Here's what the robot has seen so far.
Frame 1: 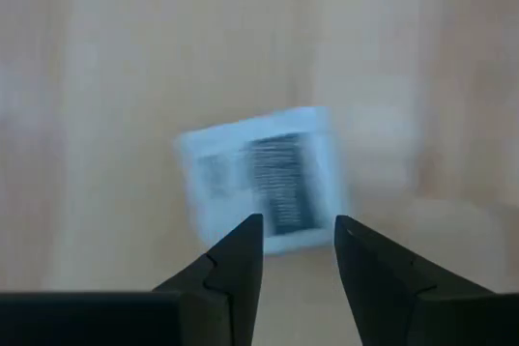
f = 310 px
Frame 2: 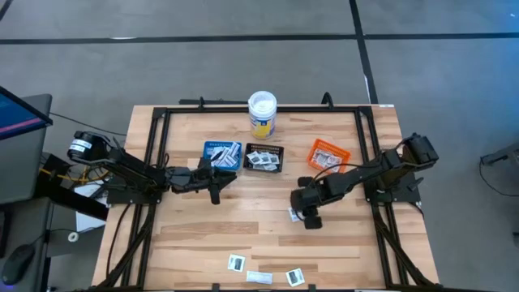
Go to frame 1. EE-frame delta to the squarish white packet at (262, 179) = Left by 1.4 cm; up by 1.3 cm; forward by 1.5 cm.
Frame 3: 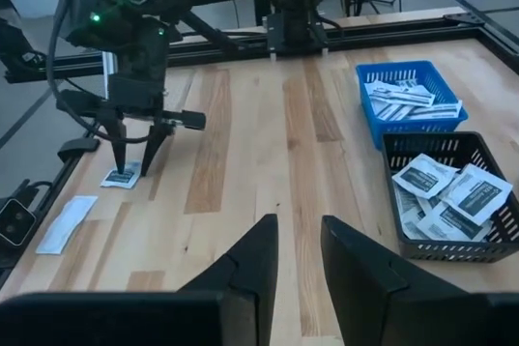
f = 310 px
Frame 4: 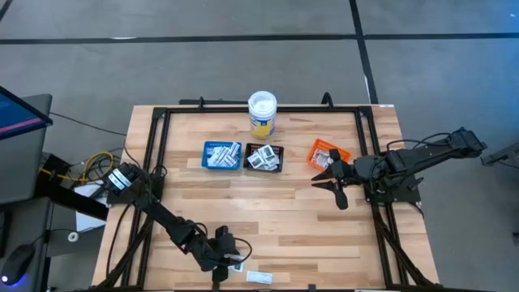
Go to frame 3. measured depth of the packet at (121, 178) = 43.3 cm.
